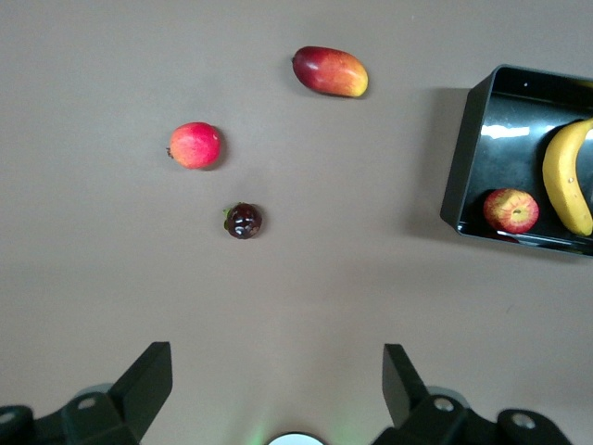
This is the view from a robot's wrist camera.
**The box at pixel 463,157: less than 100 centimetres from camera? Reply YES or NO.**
YES

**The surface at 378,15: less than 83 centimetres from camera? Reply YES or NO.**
YES

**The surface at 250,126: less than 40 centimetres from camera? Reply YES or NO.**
NO

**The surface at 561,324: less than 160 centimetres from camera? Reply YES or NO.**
YES

